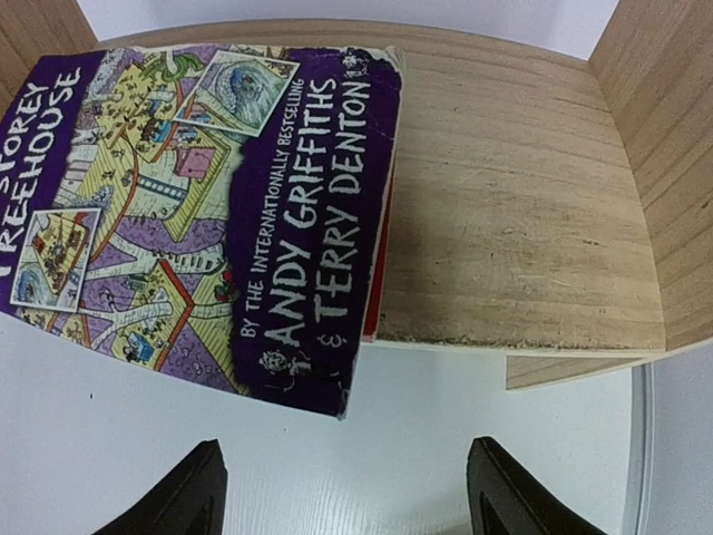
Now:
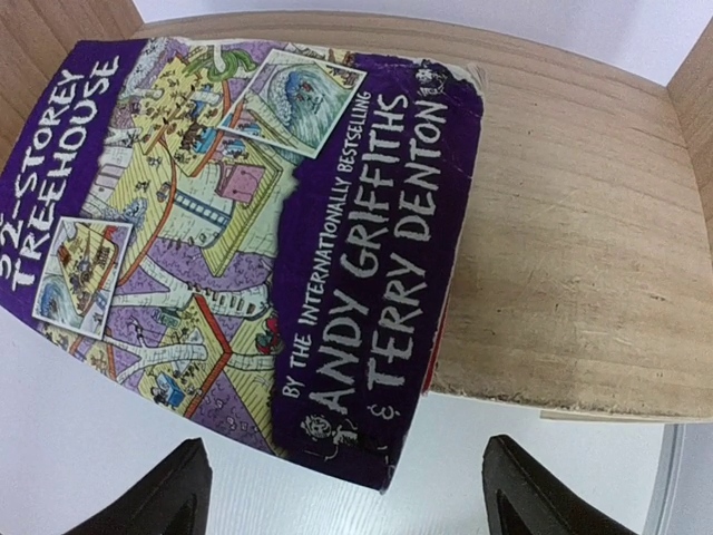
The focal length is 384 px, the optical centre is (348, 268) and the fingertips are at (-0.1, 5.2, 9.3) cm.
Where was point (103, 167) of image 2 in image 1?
[71, 164]
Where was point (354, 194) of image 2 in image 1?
[293, 162]
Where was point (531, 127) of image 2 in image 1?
[457, 104]
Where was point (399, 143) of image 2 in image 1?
[329, 117]
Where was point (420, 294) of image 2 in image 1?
[355, 236]
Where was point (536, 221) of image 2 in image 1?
[465, 183]
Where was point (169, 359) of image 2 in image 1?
[139, 319]
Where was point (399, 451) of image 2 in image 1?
[350, 376]
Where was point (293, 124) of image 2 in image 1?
[238, 111]
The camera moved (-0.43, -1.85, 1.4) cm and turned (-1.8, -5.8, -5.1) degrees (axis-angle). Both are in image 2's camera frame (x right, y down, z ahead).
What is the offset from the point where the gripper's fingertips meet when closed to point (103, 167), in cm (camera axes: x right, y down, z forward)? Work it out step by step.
Same point in image 1: (71, 164)
Lens distortion: too large to triangulate
Depth ≈ 11.9 cm
Right of the camera ≈ -9.1 cm
Down from the camera ≈ -3.7 cm
From the fingertips = (right, down, depth) − fingertips = (-9.1, -3.7, 11.9) − (-0.1, 5.2, 9.3) = (-9.0, -8.9, 2.6) cm
Between the fingers? no
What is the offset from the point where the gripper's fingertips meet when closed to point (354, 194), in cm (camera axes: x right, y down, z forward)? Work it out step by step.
Same point in image 1: (293, 162)
Lens distortion: too large to triangulate
Depth ≈ 10.6 cm
Right of the camera = (x − centre x) × depth ÷ focal length = (354 − 348) × 10.6 ÷ 384 = 0.2 cm
Down from the camera = (y − centre y) × depth ÷ focal length = (194 − 268) × 10.6 ÷ 384 = -2.0 cm
From the fingertips = (right, down, depth) − fingertips = (0.2, -2.0, 10.6) − (-0.1, 5.2, 9.3) = (0.3, -7.2, 1.3) cm
Between the fingers? no
